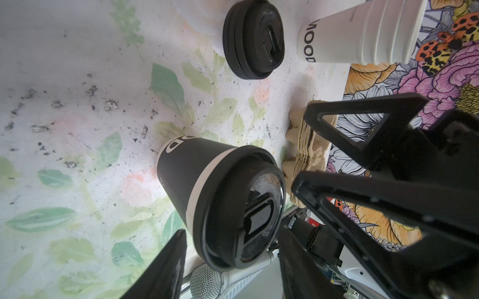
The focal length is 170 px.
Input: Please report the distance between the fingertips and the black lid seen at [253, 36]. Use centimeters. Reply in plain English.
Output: The separation between the fingertips and the black lid seen at [253, 36] measures 19.4 cm.
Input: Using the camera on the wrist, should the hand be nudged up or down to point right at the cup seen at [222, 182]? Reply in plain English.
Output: To face the cup seen at [222, 182] head-on, the arm should shift in its camera frame up.
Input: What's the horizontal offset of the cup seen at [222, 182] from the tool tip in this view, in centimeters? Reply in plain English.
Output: The side-to-side move that centers the gripper on the cup seen at [222, 182] is 0.8 cm left.
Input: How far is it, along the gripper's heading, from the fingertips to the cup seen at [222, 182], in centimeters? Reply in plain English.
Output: The forward distance from the fingertips along the tool axis to the cup seen at [222, 182] is 2.3 cm.
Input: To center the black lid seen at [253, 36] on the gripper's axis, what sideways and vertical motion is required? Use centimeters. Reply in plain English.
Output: To line the gripper up with the black lid seen at [253, 36] in its own frame, it should move 2.2 cm right and 10.5 cm up.
